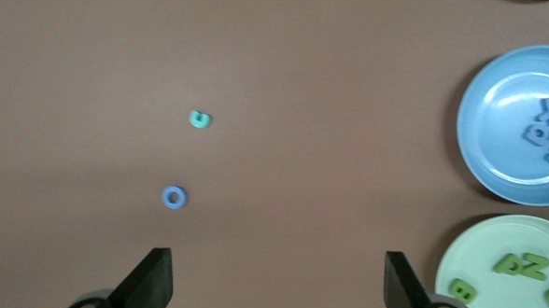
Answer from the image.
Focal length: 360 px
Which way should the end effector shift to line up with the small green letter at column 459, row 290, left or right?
Horizontally, the small green letter at column 459, row 290 is offset from the gripper to the right.
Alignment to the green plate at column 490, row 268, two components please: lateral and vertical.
To center the green plate on the tool axis, the gripper moves 26.0 centimetres right and 14.5 centimetres down.
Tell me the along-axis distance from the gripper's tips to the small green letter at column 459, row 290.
The approach depth from the fingertips to the small green letter at column 459, row 290 is about 29.7 centimetres.
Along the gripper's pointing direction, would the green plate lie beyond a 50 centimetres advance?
No.
